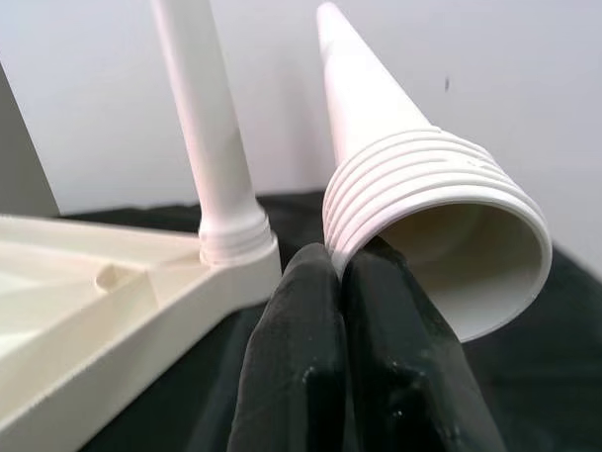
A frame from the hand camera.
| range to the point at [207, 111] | 0.237 meters |
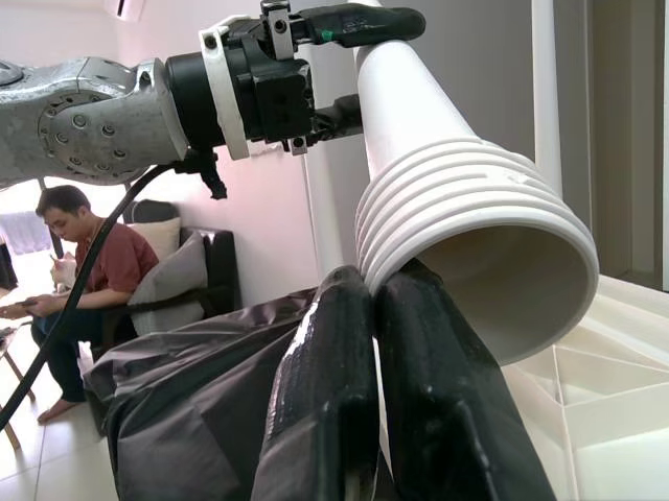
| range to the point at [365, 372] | 0.062 meters |
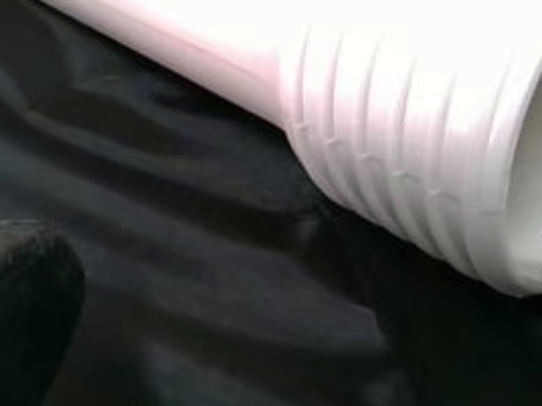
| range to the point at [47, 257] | 0.090 meters |
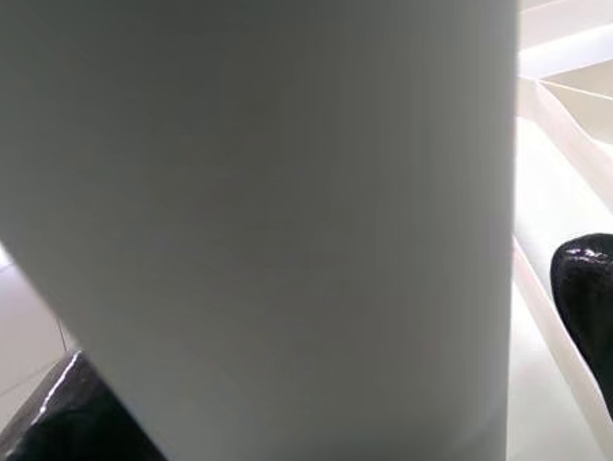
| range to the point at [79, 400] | 0.065 meters |
